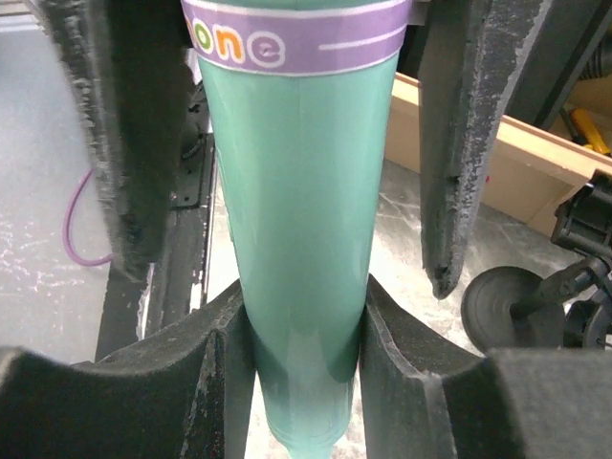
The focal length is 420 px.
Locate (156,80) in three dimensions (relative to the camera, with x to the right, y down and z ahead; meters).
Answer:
(-0.035, -0.035, 0.100)

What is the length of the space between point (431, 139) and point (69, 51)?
0.258 ft

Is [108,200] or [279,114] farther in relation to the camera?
[108,200]

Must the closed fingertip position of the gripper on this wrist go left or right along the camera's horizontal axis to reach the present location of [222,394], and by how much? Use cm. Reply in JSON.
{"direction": "left", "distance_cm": 1.9}

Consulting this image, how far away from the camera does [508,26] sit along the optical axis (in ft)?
0.236

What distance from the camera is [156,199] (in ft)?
0.339

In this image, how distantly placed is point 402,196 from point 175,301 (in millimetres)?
308

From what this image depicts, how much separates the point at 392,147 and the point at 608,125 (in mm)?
289

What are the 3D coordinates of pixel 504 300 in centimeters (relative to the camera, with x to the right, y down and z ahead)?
(21.8, 7.8, 44.5)

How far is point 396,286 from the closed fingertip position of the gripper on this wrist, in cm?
35.3

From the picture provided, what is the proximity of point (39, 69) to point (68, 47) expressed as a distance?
29.41 inches

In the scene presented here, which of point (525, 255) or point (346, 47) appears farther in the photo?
point (525, 255)

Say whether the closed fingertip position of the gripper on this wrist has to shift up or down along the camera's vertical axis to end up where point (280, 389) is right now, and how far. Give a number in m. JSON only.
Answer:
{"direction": "down", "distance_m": 0.029}

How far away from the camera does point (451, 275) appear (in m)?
0.091

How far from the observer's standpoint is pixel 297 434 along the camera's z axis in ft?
0.439

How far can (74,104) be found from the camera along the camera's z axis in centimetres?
64.2

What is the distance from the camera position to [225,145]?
7.9cm

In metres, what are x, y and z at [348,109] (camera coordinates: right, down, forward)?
(0.007, -0.020, 0.069)

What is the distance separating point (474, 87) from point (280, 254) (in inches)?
1.99

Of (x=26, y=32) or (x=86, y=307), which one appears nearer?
(x=86, y=307)

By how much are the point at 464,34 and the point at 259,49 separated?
0.133 ft

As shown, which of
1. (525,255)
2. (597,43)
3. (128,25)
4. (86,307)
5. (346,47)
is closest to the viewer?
(346,47)

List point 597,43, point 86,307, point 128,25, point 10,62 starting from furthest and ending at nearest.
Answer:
point 10,62 → point 86,307 → point 597,43 → point 128,25

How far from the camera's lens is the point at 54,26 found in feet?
0.254

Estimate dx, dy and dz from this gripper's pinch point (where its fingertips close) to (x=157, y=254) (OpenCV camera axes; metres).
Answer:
(-0.038, -0.012, -0.044)

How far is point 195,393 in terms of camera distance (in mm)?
72

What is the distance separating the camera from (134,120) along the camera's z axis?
0.297 feet
